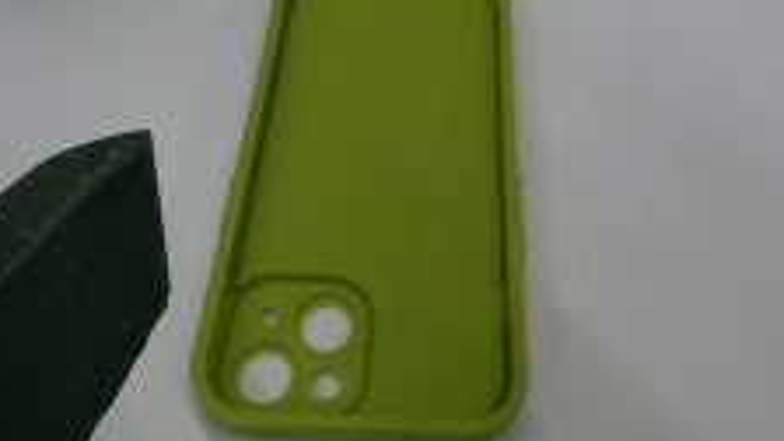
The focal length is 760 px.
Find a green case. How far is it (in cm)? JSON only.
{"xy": [358, 330], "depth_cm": 18.8}
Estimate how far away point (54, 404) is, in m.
0.071
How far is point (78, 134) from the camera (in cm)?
22.2
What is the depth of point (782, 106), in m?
0.239
